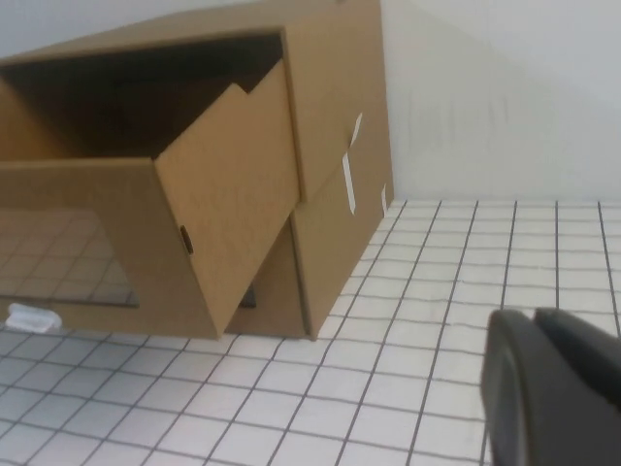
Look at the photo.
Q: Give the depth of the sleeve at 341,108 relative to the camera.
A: 0.543 metres
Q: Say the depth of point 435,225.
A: 0.687 metres
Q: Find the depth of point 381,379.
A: 0.458 metres
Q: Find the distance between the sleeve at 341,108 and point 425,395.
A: 0.266 metres
